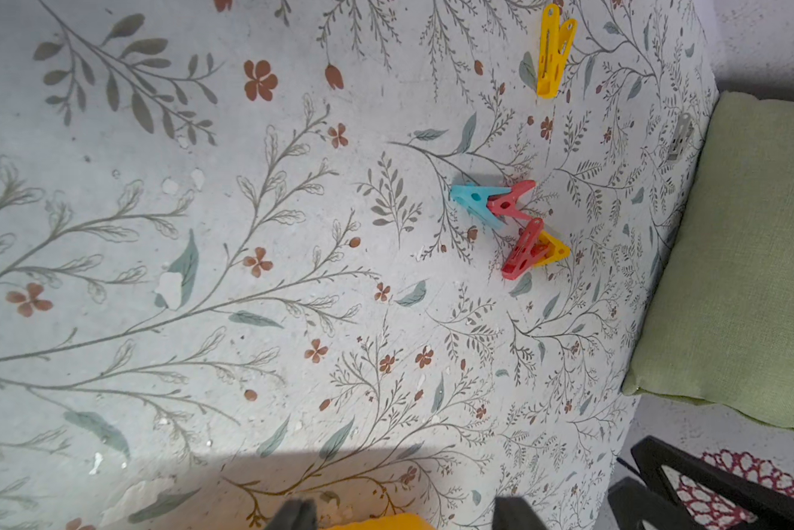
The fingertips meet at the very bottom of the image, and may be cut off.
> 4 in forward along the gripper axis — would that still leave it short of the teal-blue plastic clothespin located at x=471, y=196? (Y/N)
Y
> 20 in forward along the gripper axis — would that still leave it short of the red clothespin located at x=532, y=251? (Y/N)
N
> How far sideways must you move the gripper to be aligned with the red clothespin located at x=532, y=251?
Right by 4 in
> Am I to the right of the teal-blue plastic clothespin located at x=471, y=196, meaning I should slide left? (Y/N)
N
